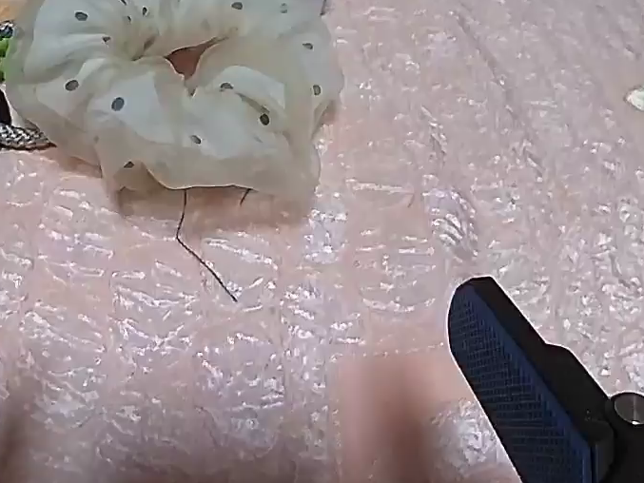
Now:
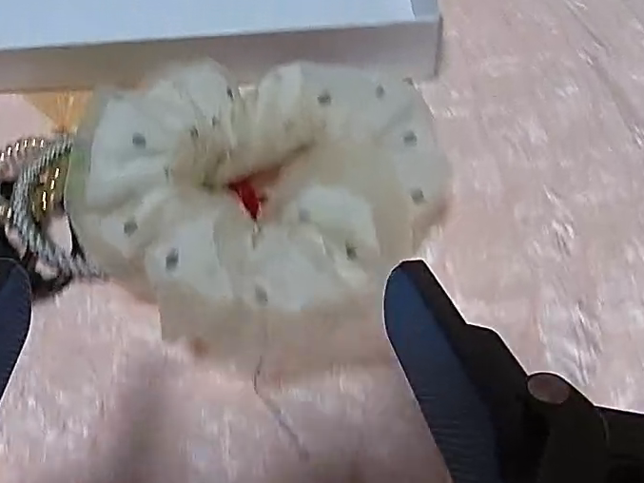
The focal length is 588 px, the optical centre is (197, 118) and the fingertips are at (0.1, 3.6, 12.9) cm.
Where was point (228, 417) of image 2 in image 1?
[156, 265]
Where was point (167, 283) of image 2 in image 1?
[111, 125]
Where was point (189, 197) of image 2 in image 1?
[124, 65]
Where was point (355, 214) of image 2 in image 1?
[270, 88]
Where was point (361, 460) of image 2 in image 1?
[281, 304]
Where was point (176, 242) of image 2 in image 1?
[119, 92]
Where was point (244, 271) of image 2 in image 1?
[181, 117]
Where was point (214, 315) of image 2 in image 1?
[153, 150]
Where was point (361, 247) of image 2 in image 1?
[274, 116]
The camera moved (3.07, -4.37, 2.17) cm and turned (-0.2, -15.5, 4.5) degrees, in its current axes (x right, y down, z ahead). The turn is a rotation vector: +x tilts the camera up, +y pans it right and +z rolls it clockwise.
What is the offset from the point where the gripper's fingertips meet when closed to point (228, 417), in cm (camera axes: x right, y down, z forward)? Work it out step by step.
In image 1: (156, 265)
Lens distortion: too large to triangulate
Estimated depth ≈ 16.0 cm
Right of the camera ≈ 0.9 cm
Down from the camera ≈ 9.0 cm
From the fingertips = (right, down, depth) − fingertips = (0.9, 9.0, 16.0) − (0.1, 3.6, 12.9) = (0.8, 5.4, 3.1) cm
Between the fingers? no
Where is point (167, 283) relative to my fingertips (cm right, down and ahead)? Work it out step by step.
In image 1: (111, 125)
Lens distortion: small
With the camera's turn undone = (111, 125) rotated by (0.2, 15.5, -4.5) degrees = (272, 123)
Parallax in y = 123 − 283 = -160 px
Pixels from centre = 123 − 118 = 5 px
Depth = (focal length × move down − pixels from centre × move ahead) / parallax = (588 × (-4.37) − 5 × 2.17) / (-160) = (-2569.56 − 10.85) / (-160) = -2580.41 / (-160) = 16.1 cm
Right of the camera ≈ -0.8 cm
Down from the camera ≈ 4.7 cm
From the fingertips = (right, down, depth) − fingertips = (-0.8, 4.7, 16.1) − (0.1, 3.6, 12.9) = (-0.9, 1.1, 3.2) cm
Between the fingers? no
